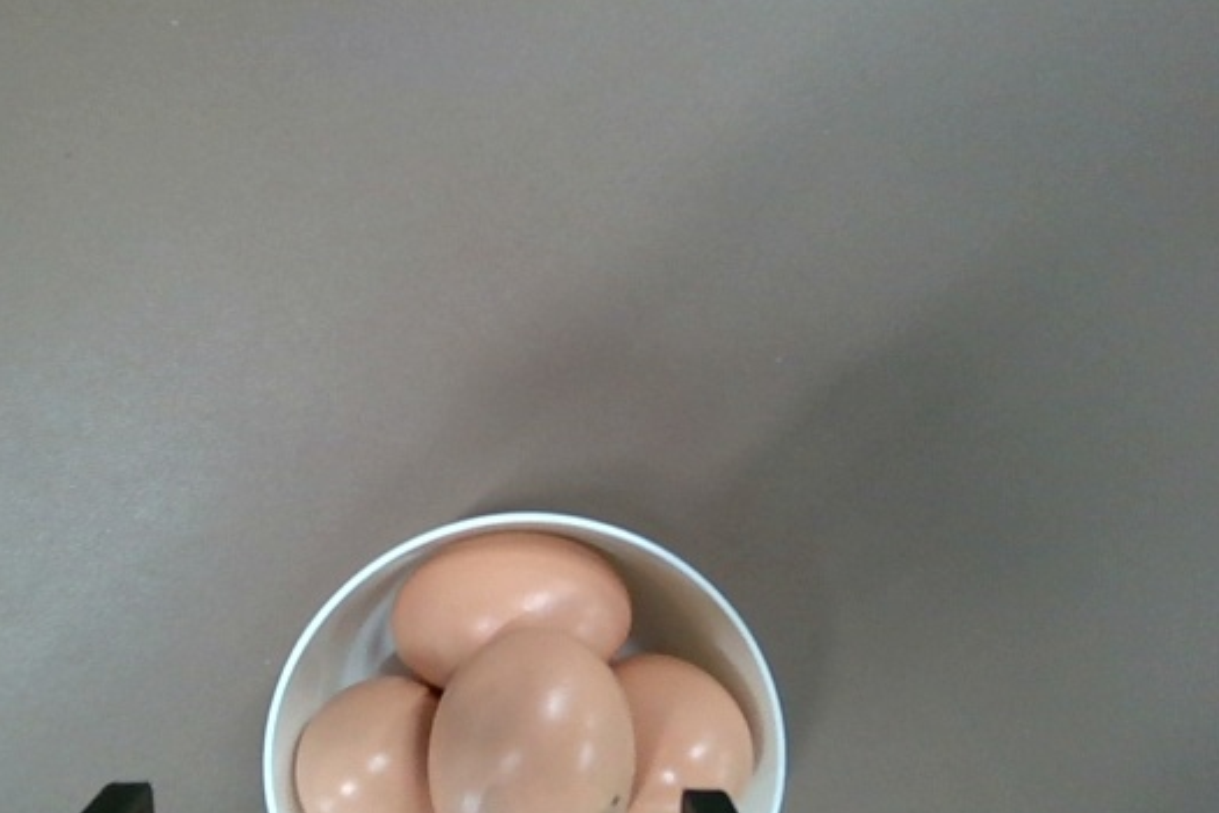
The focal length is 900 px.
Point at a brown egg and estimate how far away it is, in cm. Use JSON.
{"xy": [486, 584], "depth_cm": 20.4}
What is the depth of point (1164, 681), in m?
0.252
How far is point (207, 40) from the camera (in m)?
0.232
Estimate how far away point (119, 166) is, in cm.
23.5
